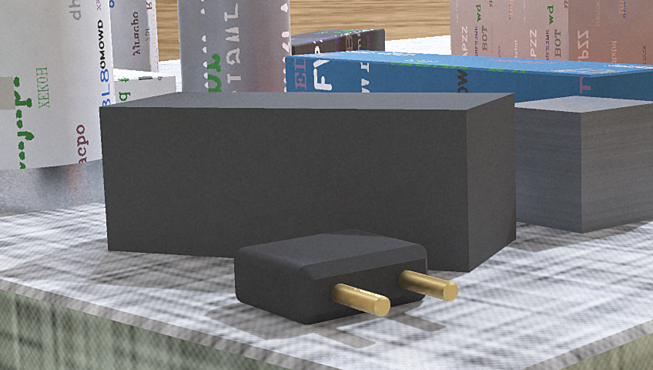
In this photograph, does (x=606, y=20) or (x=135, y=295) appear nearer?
(x=135, y=295)

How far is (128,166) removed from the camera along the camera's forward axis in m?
0.375

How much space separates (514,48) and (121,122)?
394mm

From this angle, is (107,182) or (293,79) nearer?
(107,182)

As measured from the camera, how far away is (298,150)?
0.352 metres

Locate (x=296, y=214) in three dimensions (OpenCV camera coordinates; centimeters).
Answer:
(-0.8, 0.8, 35.6)

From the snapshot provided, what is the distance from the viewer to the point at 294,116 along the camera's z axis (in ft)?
1.152

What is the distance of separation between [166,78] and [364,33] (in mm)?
350

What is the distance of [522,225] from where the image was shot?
397 mm

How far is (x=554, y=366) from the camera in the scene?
26.1 cm

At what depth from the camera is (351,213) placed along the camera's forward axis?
349 mm

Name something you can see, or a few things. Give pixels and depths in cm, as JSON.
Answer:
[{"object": "plug", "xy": [335, 276], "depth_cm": 29.2}, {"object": "block", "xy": [311, 171], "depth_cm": 35.2}]

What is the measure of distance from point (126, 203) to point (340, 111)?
0.073m

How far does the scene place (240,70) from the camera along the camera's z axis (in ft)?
2.145

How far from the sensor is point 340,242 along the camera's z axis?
0.314 meters

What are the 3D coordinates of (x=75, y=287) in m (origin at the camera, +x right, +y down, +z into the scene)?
(-0.065, 0.026, 0.338)

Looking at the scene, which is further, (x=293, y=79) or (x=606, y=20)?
(x=606, y=20)

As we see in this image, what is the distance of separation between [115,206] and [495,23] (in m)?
0.410
